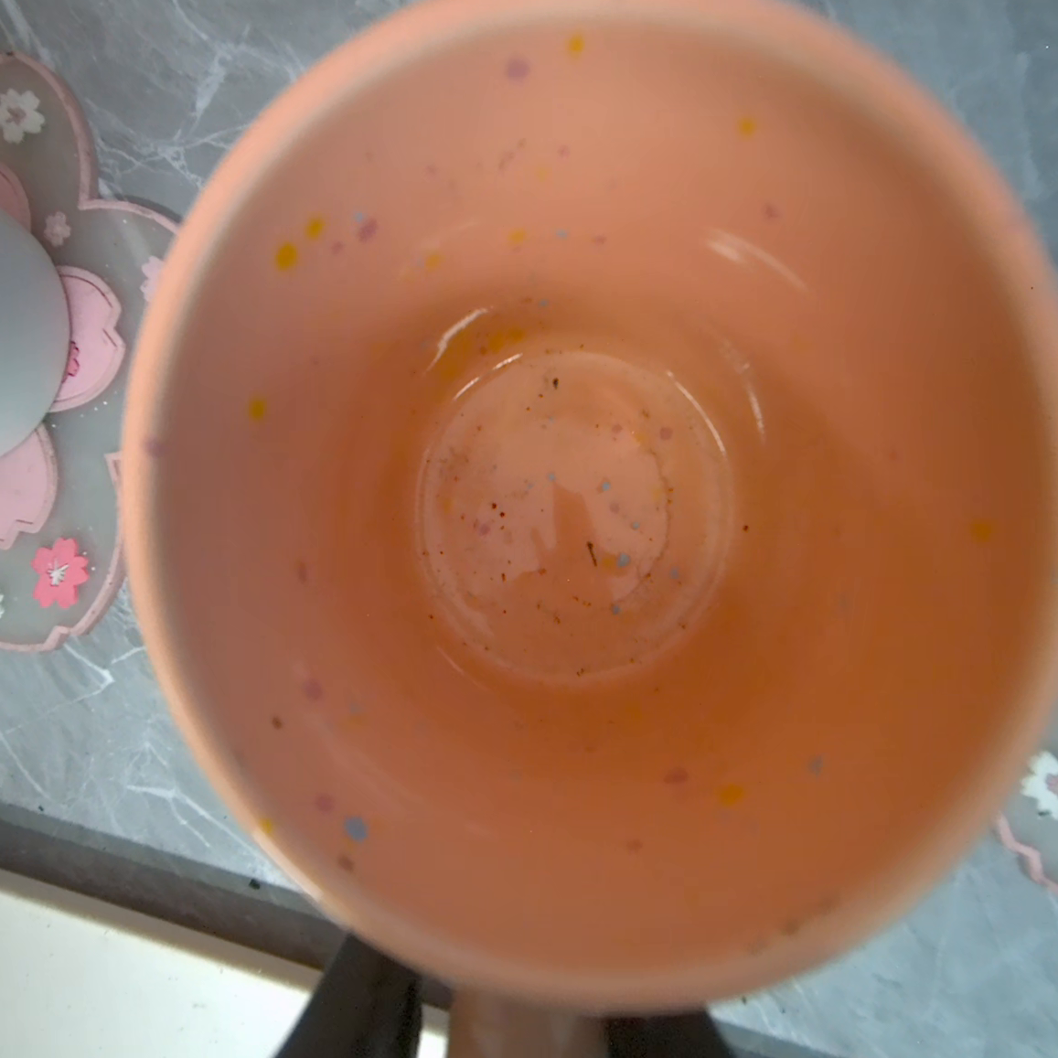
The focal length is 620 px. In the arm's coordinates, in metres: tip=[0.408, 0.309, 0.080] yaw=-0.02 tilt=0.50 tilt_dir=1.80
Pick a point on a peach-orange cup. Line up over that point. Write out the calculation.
Peach-orange cup: pixel (611, 432)
Where the gripper would land: (494, 875)
Error right in the image ≈ 0.020 m
Error up in the image ≈ 0.069 m
Image right, in the arm's axes = (cos(yaw), sin(yaw)) = (cos(-0.02), sin(-0.02)) = (1.000, -0.020)
Image up, in the arm's axes = (-sin(yaw), cos(yaw)) = (0.020, 1.000)
Move = error right * image right + error up * image up = 0.020 * (1.000, -0.020) + 0.069 * (0.020, 1.000) = (0.021, 0.069) m
Goal = tip + move = (0.408, 0.309) + (0.021, 0.069) = (0.429, 0.378) m
Distance to move = sqrt(0.021^2 + 0.069^2) = 0.072 m
Lined up already (within 0.02 m)? 0.072 >= 0.02, so no
